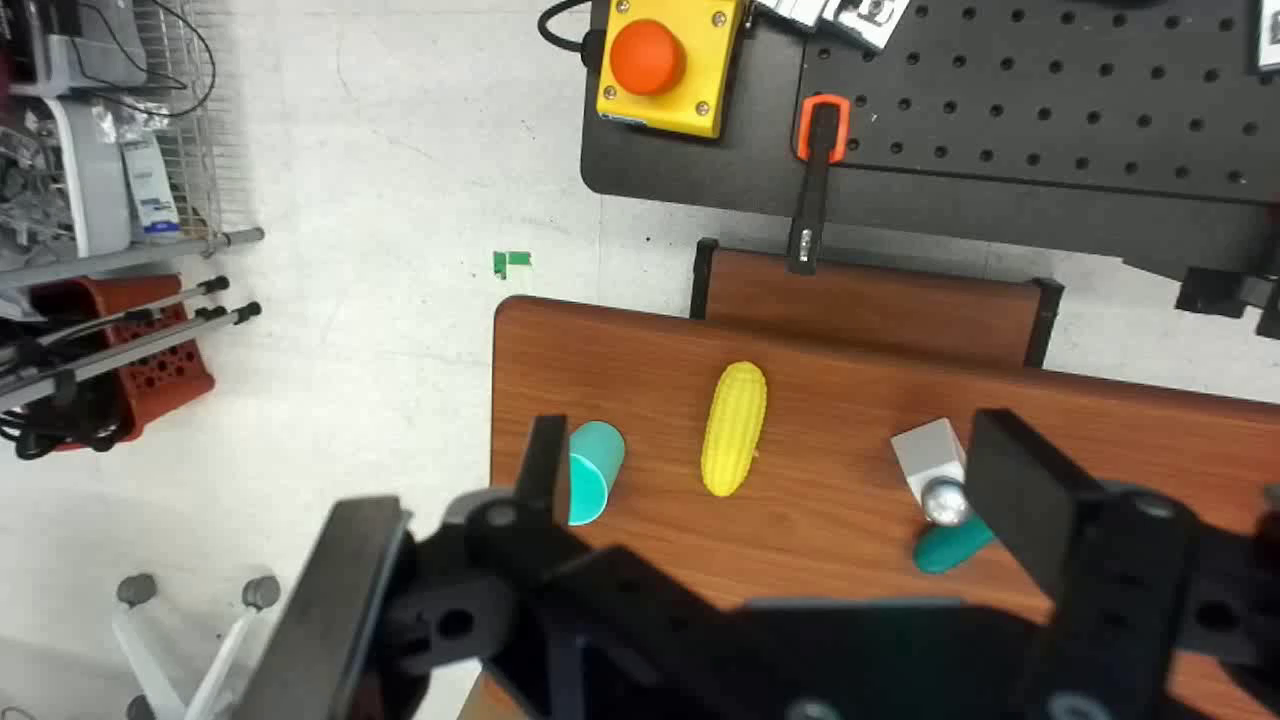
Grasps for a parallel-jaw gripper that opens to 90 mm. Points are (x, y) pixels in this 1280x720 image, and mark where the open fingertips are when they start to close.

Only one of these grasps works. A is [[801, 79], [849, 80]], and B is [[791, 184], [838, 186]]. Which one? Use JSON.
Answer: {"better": "B", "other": "misses"}

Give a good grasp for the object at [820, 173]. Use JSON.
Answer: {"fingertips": [[785, 183], [845, 186]]}

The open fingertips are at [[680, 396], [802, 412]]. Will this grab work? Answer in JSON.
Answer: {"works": true}

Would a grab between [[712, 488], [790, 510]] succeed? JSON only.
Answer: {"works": false, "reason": "slips"}

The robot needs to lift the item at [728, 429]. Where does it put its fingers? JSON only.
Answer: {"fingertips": [[697, 413], [777, 433]]}

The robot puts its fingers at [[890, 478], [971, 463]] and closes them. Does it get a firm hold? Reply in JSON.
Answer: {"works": true}

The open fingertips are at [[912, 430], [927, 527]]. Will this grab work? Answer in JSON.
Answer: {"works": true}

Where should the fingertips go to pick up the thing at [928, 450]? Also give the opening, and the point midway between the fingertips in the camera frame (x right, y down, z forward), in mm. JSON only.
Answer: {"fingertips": [[888, 492], [980, 454]], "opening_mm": 52, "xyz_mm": [158, 61, 399]}

